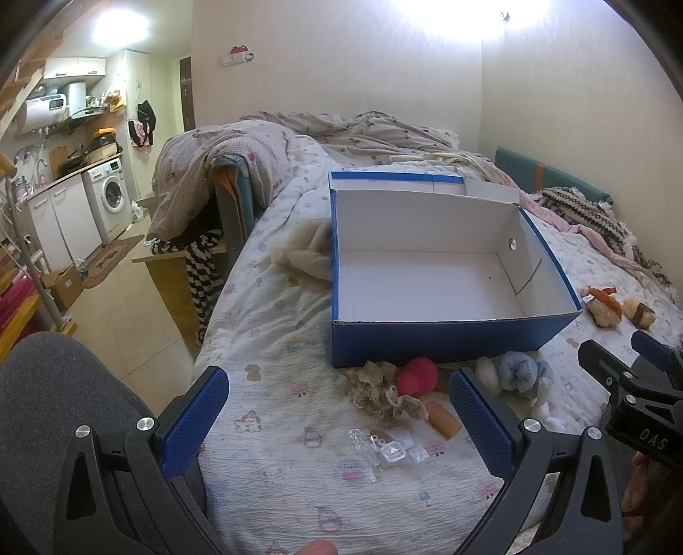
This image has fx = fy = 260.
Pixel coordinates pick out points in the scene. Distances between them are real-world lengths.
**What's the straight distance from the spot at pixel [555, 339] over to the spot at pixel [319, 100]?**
Approximately 1764 mm

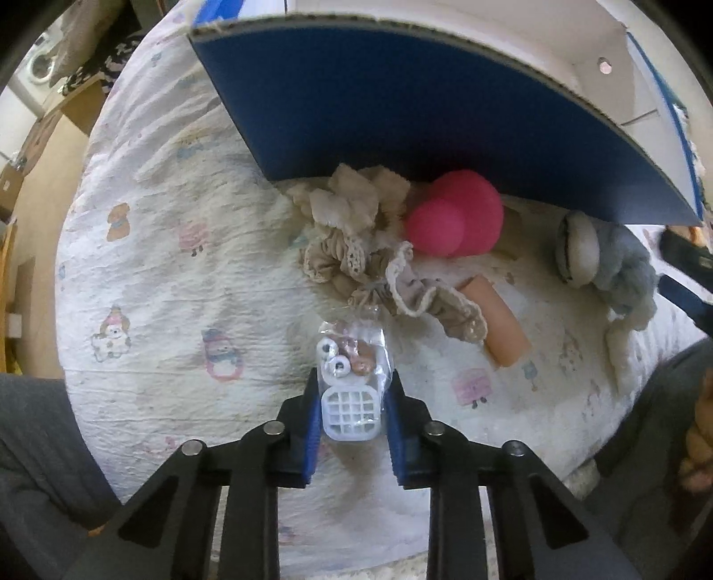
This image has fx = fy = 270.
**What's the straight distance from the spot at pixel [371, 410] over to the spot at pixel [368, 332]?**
Approximately 33 mm

